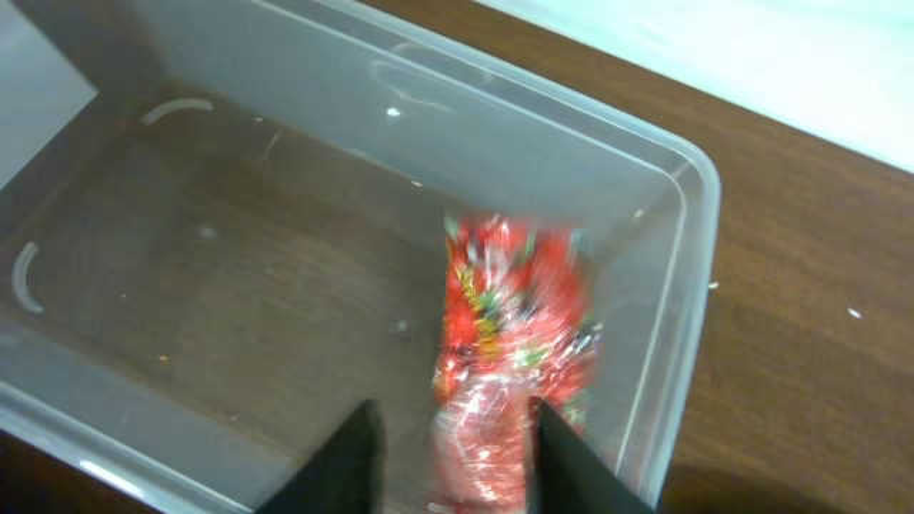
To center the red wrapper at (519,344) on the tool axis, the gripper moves 3 centimeters right and 7 centimeters down.
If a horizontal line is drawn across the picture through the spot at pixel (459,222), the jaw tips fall below it.
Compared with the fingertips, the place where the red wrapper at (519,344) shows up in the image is higher.
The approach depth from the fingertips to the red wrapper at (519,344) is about 11 centimeters.
